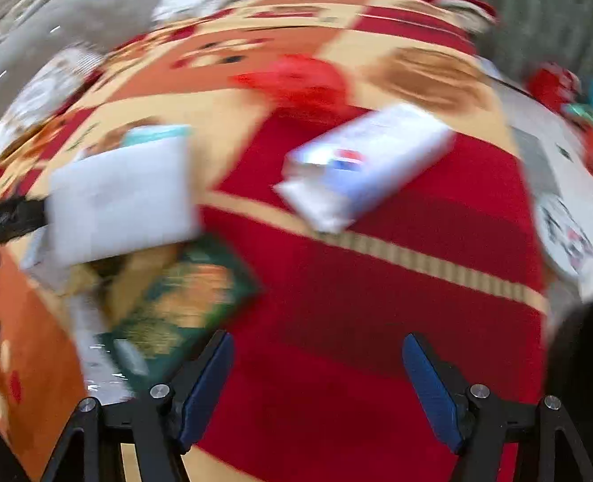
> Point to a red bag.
<307, 80>
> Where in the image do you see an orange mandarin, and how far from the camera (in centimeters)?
not in this picture
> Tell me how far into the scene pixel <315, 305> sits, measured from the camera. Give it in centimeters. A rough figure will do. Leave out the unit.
13
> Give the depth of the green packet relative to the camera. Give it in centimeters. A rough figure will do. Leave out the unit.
13
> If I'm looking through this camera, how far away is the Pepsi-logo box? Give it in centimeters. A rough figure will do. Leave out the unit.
15
